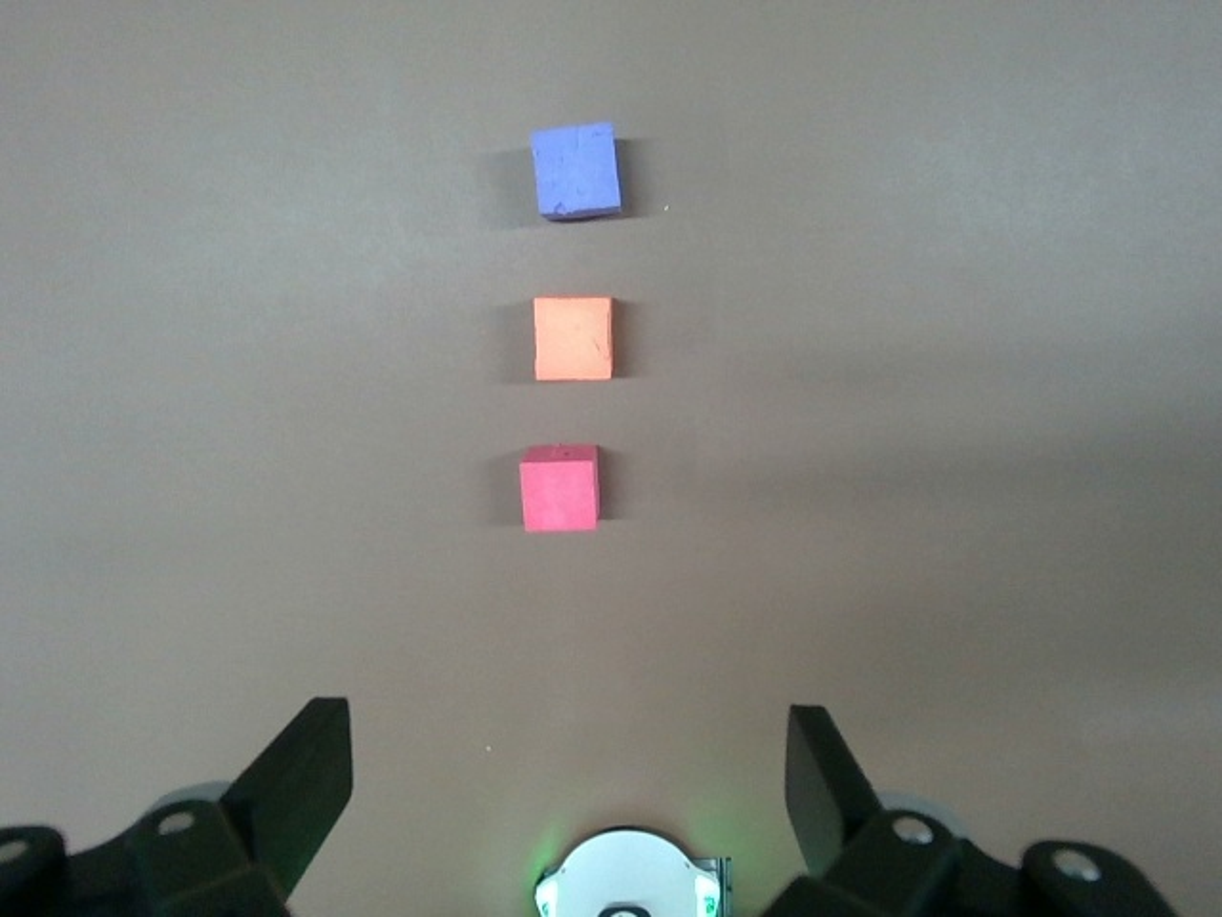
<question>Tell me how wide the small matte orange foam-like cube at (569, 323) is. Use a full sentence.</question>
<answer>The small matte orange foam-like cube at (569, 323) is approximately 59 millimeters in width.</answer>
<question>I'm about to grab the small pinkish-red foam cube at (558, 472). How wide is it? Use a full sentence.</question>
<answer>The width of the small pinkish-red foam cube at (558, 472) is 62 millimeters.</answer>
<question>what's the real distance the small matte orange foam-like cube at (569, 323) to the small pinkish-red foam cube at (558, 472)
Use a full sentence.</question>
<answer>Taking depth into account, the small matte orange foam-like cube at (569, 323) and the small pinkish-red foam cube at (558, 472) are 119 millimeters apart.</answer>
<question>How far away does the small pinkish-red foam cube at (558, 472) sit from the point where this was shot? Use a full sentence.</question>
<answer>Seen from the camera, the small pinkish-red foam cube at (558, 472) lies at a depth of 601 millimeters.</answer>
